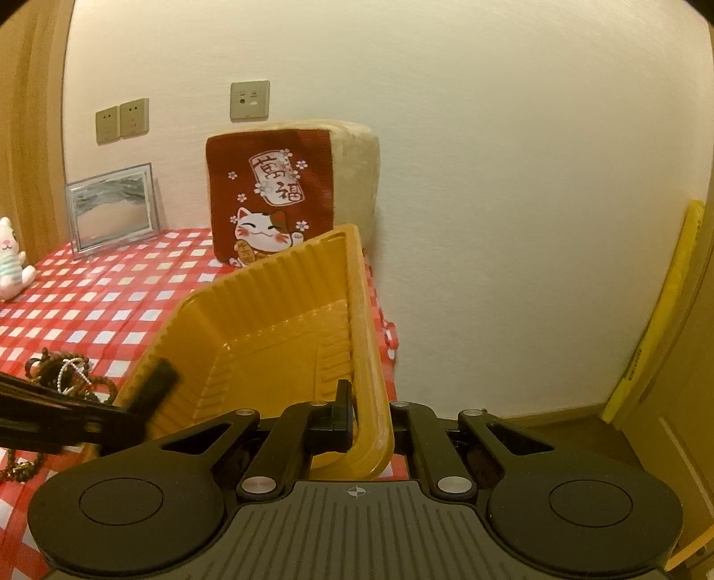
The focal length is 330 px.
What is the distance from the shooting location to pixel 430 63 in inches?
21.15

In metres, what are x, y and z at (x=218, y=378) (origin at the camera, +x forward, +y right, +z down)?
(0.272, -0.121, 0.061)

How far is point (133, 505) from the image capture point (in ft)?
0.139

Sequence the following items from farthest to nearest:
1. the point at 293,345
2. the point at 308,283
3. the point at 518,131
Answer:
the point at 518,131
the point at 308,283
the point at 293,345

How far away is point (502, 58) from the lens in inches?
20.53

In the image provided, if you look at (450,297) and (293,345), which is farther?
(450,297)

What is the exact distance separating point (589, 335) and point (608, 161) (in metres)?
0.568

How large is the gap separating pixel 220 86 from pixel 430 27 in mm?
453

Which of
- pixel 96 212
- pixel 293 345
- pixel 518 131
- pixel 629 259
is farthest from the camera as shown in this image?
pixel 629 259

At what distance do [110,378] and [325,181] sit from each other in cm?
34.2

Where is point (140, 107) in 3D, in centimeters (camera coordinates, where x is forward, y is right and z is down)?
(53.2, -48.4, -45.2)

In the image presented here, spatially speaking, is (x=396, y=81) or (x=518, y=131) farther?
(x=518, y=131)

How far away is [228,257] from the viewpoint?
50.9 cm

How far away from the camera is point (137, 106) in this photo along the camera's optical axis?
527 millimetres

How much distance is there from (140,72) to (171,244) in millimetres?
430

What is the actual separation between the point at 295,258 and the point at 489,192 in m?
0.578

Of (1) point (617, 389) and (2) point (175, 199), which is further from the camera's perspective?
(1) point (617, 389)

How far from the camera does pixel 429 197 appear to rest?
691 millimetres

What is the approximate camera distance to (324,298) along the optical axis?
0.302 meters

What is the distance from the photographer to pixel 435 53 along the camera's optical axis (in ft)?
1.725

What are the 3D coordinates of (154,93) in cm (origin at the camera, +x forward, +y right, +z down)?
(52.3, -44.5, -47.5)

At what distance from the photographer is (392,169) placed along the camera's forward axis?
657mm

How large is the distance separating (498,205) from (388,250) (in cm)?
28.3
